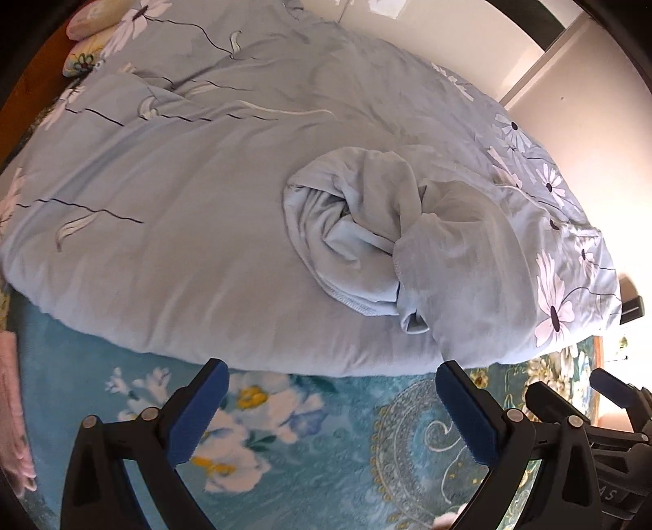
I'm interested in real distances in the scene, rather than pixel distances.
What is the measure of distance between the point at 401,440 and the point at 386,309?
6.37 inches

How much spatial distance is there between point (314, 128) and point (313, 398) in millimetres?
336

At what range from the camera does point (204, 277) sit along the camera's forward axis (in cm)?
20.2

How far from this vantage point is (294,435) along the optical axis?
0.217m

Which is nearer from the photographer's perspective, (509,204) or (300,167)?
(300,167)

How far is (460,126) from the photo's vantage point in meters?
0.443

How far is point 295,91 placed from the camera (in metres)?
0.327

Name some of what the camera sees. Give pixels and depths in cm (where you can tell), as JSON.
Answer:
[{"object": "light blue flowered duvet", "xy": [162, 203], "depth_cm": 20.4}, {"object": "pink cloth", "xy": [12, 407]}, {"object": "crumpled pale blue garment", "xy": [366, 228], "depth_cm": 24.3}, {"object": "teal floral blanket", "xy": [326, 448], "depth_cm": 21.9}]

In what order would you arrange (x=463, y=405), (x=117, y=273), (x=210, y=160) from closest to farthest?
(x=463, y=405) < (x=117, y=273) < (x=210, y=160)

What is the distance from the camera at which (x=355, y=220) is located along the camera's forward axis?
0.245 meters

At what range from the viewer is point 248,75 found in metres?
0.320

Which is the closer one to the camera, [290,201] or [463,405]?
[463,405]

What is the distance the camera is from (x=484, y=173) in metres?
0.398

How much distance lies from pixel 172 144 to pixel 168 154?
0.020 metres

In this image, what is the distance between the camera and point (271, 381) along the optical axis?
22.8 centimetres

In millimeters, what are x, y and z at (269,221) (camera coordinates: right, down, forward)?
(-58, -58, 235)

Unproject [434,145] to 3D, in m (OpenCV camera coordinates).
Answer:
(0.190, -0.244, 0.374)

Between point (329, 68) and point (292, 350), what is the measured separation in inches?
20.38
